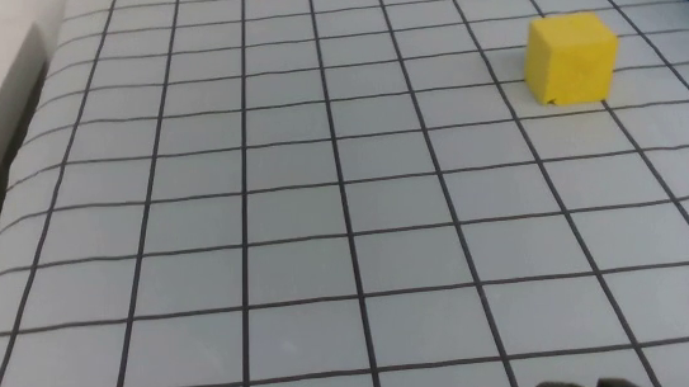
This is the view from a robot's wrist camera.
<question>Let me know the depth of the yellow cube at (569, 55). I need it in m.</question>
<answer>Depth: 0.407 meters.</answer>
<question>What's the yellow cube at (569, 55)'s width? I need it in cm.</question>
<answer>It measures about 4.7 centimeters.</answer>
